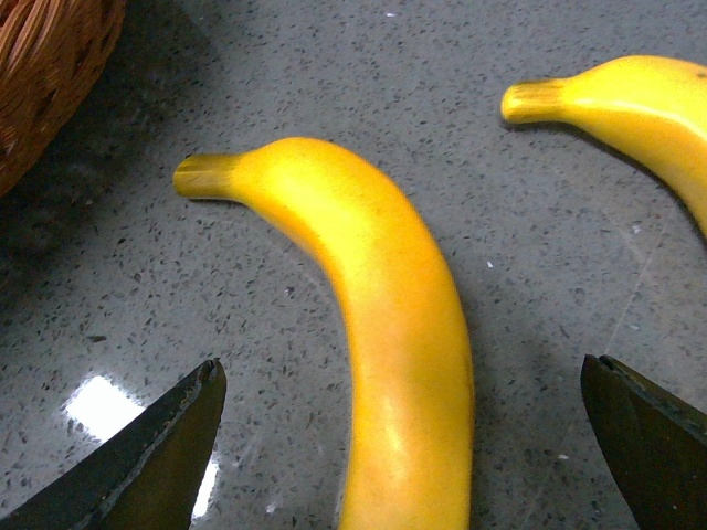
Question: For the log: distance between the basket at (44, 77) and point (82, 495)? A rough figure will do. Say it as you would aloud.
Answer: Fourteen centimetres

Question: Guess how far the basket at (44, 77) is from the lens. A rough figure will do. Say it as you would aloud.
Answer: Fourteen centimetres

Question: Please tell me the depth of point (288, 445) as seen from the camera. A rough figure will do. Say it as you would aloud.
Answer: Fifteen centimetres

Question: What's the z-distance of point (620, 146) from the camera? A rough figure will do. Say it as you would aloud.
Answer: Eighteen centimetres

Question: What's the depth of point (82, 495) in this frame? A rough figure will do. Say it as you would aloud.
Answer: Six centimetres

Question: What distance separates point (2, 382) from the camera? A rough figure will do. Say it as you would aloud.
Answer: Fifteen centimetres

Question: How far from the camera would you say point (209, 38) is? A rough figure will do. Say it as you would aloud.
Answer: Twenty-one centimetres

